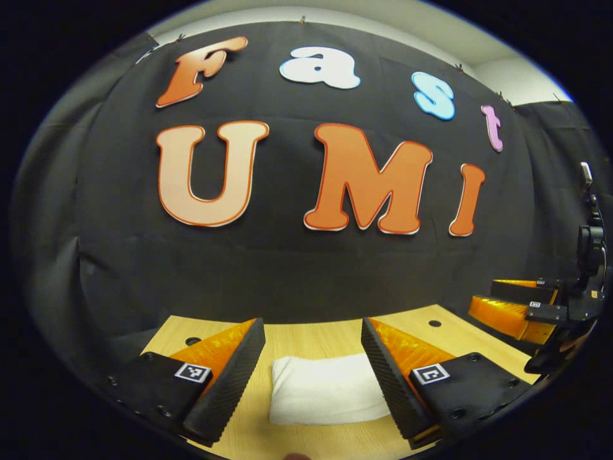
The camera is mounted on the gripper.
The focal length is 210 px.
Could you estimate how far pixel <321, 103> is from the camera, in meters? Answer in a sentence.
The camera sees pixel <321, 103> at a depth of 0.464 m.

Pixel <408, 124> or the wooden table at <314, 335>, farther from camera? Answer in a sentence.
Between pixel <408, 124> and the wooden table at <314, 335>, the more distant from the lens is the wooden table at <314, 335>.

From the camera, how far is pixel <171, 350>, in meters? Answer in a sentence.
In camera coordinates, pixel <171, 350> has a depth of 0.416 m.

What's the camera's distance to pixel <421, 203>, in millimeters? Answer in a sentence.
Pixel <421, 203> lies at roughly 561 mm from the camera.

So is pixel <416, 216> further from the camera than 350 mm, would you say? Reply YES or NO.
YES

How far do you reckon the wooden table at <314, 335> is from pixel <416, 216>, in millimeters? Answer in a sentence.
The direct distance between the wooden table at <314, 335> and pixel <416, 216> works out to 561 mm.

